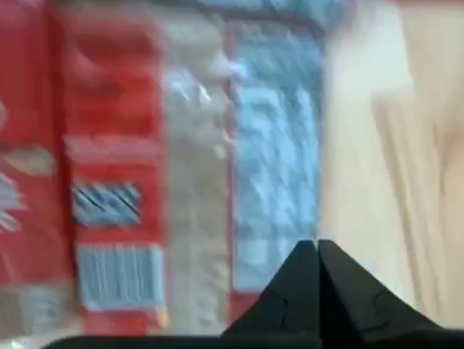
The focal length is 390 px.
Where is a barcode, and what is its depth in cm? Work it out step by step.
Pixel: (119, 267)
Opposite edges: (80, 276), (163, 276)
Size in the image = 163 - 80 = 83 px
Actual size ≈ 3.0 cm
Distance from the camera = focal length × actual size / size in the image = 390 × 3.0 / 83 = 14.1 cm
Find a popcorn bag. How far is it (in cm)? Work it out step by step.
Pixel: (193, 83)
Opposite edges: (70, 161), (316, 169)
Size in the image = √((316 - 70)² + (169 - 161)²) = 246 px
Actual size ≈ 8.9 cm
Distance from the camera = focal length × actual size / size in the image = 390 × 8.9 / 246 = 14.1 cm
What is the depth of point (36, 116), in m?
0.126
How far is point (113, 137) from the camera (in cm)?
13.4
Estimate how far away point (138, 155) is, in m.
0.137
